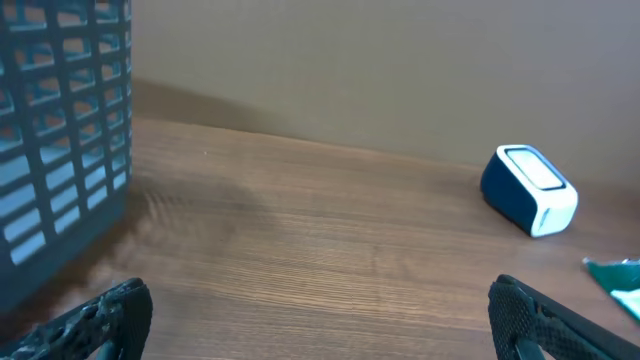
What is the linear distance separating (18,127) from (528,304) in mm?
284

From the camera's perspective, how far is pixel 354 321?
0.29 m

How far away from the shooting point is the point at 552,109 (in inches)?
23.19

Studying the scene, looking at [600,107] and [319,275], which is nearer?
[319,275]

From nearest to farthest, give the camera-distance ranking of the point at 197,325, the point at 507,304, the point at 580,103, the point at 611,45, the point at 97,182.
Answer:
the point at 507,304 < the point at 197,325 < the point at 97,182 < the point at 611,45 < the point at 580,103

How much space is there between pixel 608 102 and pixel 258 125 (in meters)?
0.64

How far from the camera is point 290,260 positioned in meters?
0.34

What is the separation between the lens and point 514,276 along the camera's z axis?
14.75 inches

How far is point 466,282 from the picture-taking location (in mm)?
354

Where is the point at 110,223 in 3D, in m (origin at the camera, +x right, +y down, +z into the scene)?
(-0.225, 0.046, 0.344)

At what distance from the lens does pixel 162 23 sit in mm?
539

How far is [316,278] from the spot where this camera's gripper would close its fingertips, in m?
0.24

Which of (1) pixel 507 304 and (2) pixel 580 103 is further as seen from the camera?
(2) pixel 580 103

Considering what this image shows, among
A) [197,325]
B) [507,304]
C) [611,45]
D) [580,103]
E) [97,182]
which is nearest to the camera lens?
[507,304]

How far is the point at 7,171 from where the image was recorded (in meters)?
0.21

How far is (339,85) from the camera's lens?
58.1 centimetres

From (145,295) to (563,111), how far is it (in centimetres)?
72.0

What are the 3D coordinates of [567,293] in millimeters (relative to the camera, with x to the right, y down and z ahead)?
(279, 128, 363)

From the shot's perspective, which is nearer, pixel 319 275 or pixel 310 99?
pixel 319 275

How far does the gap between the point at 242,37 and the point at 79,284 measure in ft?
1.42

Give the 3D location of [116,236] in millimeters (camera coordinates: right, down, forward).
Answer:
(-212, 58, 332)

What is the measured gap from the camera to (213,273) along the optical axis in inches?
12.26

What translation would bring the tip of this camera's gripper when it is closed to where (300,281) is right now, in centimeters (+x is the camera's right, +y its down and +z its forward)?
(-2.0, 6.6, 22.4)

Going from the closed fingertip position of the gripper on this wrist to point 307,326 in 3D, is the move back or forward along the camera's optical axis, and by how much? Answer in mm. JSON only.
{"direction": "forward", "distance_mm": 183}

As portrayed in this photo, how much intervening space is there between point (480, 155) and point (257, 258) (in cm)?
50.7

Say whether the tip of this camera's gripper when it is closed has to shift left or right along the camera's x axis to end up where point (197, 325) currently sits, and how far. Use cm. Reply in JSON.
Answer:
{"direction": "left", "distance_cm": 10.0}

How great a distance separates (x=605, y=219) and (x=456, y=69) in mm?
349
